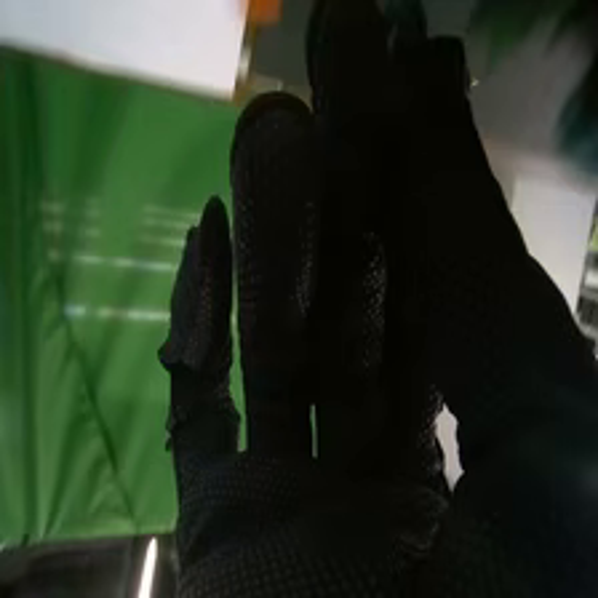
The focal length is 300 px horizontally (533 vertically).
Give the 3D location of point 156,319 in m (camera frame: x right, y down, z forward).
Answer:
(-0.588, 0.050, 1.212)

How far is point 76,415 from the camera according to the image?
3.816 feet

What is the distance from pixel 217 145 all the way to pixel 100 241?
0.477 metres

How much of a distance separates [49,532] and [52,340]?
0.446 metres

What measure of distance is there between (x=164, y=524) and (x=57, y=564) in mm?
1132

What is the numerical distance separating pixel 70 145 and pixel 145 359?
1.650 feet

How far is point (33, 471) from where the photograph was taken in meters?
1.131

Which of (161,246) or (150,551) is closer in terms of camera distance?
(161,246)

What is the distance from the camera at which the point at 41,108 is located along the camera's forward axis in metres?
0.991

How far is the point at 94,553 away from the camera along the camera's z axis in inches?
76.95

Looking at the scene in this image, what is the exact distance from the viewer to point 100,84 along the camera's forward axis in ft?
3.429

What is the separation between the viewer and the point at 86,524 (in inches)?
48.09

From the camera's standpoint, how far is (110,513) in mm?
1249

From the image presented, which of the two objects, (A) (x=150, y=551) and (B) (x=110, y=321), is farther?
(A) (x=150, y=551)

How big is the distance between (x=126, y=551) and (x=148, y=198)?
5.218 ft

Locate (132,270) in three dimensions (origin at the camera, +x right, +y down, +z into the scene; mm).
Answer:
(-657, -56, 1161)

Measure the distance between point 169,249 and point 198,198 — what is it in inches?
6.38

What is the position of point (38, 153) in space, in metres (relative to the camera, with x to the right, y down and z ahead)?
(-0.885, -0.271, 1.005)

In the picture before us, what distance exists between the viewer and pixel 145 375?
1228 millimetres

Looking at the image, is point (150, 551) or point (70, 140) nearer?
point (70, 140)

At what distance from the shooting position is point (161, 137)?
1.130 m
